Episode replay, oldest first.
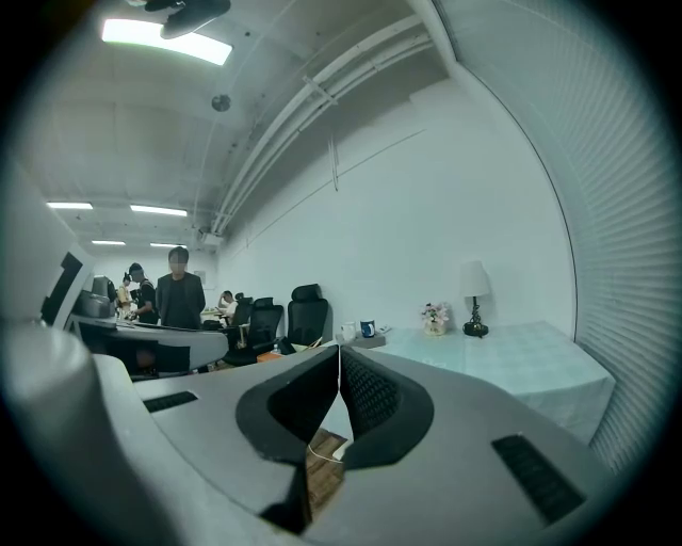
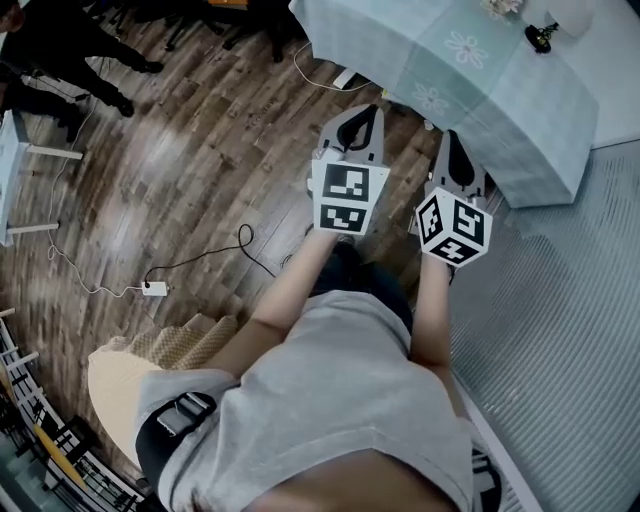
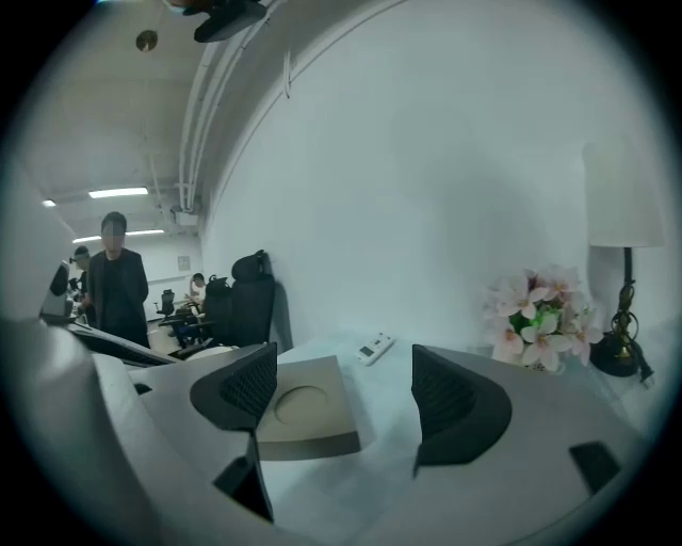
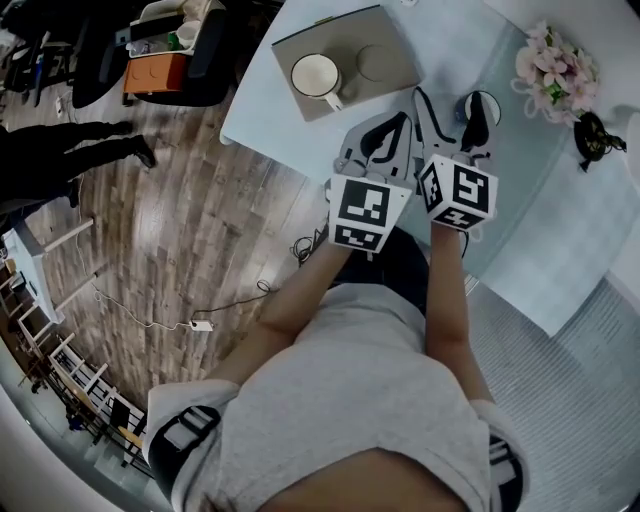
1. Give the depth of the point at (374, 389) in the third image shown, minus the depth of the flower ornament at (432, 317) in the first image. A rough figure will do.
-0.5 metres.
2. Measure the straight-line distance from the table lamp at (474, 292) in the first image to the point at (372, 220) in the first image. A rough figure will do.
0.8 metres.
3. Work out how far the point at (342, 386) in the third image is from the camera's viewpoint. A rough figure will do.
0.2 metres.
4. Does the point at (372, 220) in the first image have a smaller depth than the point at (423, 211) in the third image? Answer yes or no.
No.
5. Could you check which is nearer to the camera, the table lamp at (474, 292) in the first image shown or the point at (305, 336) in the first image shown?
The table lamp at (474, 292) in the first image shown.
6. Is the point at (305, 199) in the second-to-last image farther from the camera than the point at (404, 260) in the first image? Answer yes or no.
No.
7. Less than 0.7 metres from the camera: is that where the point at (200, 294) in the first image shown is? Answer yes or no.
No.
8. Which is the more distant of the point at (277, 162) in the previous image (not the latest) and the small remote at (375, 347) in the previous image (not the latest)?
The point at (277, 162) in the previous image (not the latest).
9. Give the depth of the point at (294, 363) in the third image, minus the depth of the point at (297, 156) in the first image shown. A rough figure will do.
-1.6 metres.
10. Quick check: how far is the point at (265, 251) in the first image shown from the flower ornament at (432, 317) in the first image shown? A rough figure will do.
2.3 metres.
